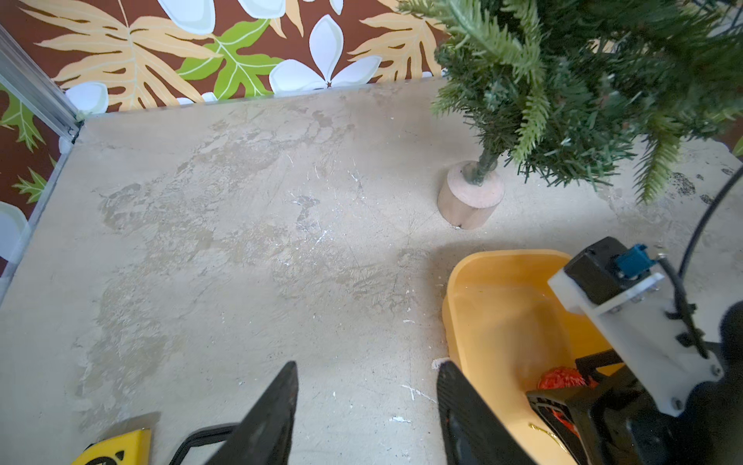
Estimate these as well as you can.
Prompt: Judging by the camera image, is 'the gripper is not to the right of the tree at [571, 76]' false or true?
Response: true

Prompt: Tapping the yellow tray at [514, 334] on its left edge sends it which way, toward the centre or away from the centre of the image?
Response: away from the centre

Prompt: From the camera's view, to sweep the tree at [571, 76] away from the gripper, do you sweep to the left?
Response: no

